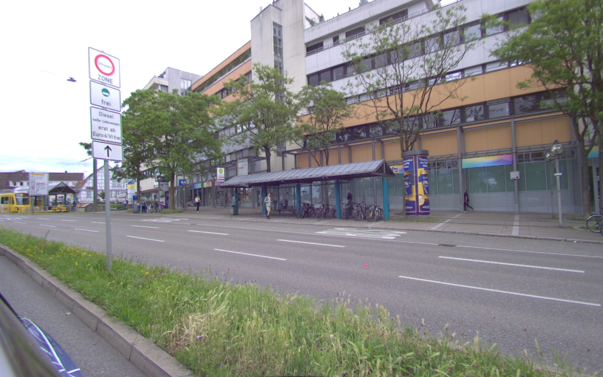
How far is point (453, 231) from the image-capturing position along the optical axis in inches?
568

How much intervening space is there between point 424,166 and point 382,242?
8437mm

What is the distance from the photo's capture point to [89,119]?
560cm

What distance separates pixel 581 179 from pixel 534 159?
327 centimetres

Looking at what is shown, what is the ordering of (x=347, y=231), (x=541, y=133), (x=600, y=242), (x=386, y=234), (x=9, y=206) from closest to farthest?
(x=600, y=242) → (x=386, y=234) → (x=347, y=231) → (x=541, y=133) → (x=9, y=206)

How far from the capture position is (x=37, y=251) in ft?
27.9

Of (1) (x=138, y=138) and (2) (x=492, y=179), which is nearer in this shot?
(2) (x=492, y=179)

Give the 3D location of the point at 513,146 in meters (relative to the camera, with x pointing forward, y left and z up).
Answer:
(23.26, -16.12, 2.92)

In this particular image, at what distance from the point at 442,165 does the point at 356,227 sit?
13036mm

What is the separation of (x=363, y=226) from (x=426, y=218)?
4.00 metres

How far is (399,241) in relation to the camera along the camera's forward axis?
12950mm

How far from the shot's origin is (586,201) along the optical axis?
19.1 m

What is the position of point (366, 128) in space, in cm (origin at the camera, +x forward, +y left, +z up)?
(3068, -680, 556)

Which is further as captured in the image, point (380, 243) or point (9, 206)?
point (9, 206)

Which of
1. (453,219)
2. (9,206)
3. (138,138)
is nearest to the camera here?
(453,219)

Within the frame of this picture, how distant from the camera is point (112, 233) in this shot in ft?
52.8

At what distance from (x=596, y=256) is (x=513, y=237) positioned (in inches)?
142

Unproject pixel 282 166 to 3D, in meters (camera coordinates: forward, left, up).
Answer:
(33.04, 1.50, 2.19)

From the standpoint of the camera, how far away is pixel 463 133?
996 inches

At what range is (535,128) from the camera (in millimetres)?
22709

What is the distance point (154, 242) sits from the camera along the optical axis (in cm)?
1255

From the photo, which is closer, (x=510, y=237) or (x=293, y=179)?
(x=510, y=237)

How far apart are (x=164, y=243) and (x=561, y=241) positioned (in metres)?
14.8
